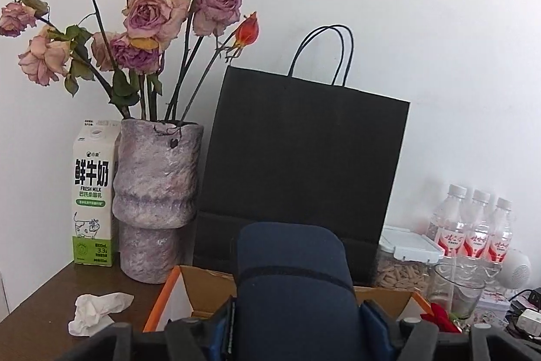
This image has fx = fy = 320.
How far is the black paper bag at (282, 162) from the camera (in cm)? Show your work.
Real size ≈ 24.9 cm
Edge pixels: (208, 148), (392, 184)
Apparent size = √((392 − 208)² + (184 − 148)²) = 187 px
Distance = focal length × real size / apparent size = 320 × 24.9 / 187 = 42.6 cm
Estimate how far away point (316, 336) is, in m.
0.113
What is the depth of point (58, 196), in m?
0.510
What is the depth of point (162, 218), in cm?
41.7
